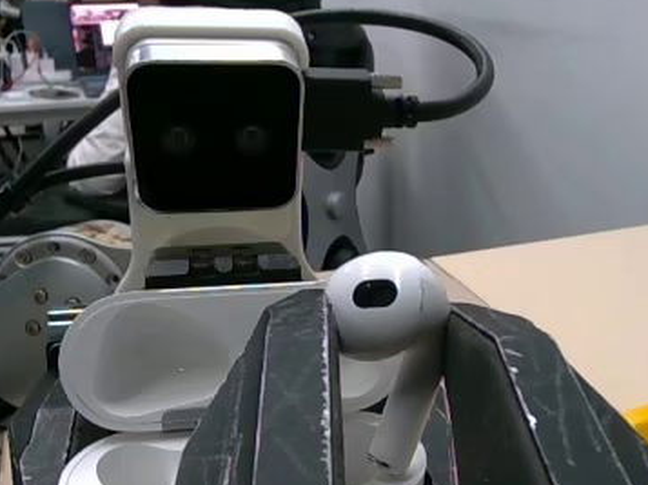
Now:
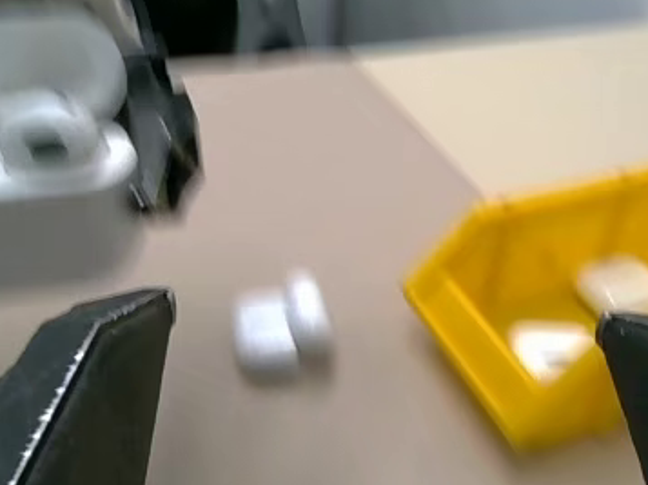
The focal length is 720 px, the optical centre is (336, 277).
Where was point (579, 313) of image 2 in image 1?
out of view
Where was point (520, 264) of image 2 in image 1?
out of view
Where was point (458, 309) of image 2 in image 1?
out of view
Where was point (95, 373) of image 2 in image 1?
on the gripper
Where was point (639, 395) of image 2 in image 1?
on the gripper
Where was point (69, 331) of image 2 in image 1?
on the gripper
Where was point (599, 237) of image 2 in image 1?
out of view
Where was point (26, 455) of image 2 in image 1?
on the gripper
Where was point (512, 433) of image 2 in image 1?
out of view
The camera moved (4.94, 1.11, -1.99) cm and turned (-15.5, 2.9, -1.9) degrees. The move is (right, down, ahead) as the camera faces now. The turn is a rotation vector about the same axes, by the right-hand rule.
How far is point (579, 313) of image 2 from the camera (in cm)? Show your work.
Same point in image 1: out of view, so can't triangulate
Depth: about 41.9 cm
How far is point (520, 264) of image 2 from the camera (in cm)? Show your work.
Same point in image 1: out of view, so can't triangulate
Depth: about 40.2 cm
